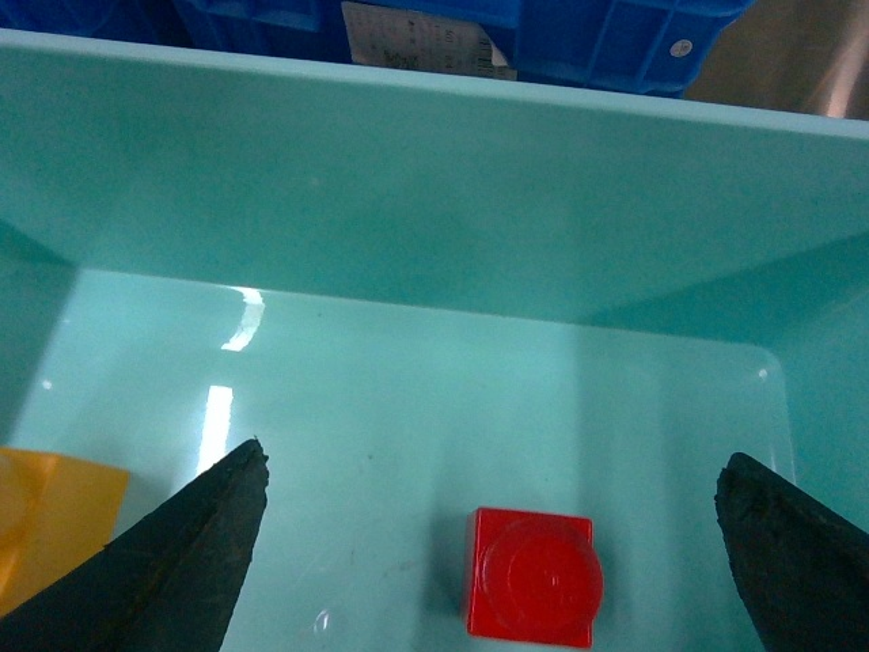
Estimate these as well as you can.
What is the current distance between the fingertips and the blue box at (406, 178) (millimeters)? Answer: 77 mm in a straight line.
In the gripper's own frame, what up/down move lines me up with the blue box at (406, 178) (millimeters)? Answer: Move the gripper 36 mm up.
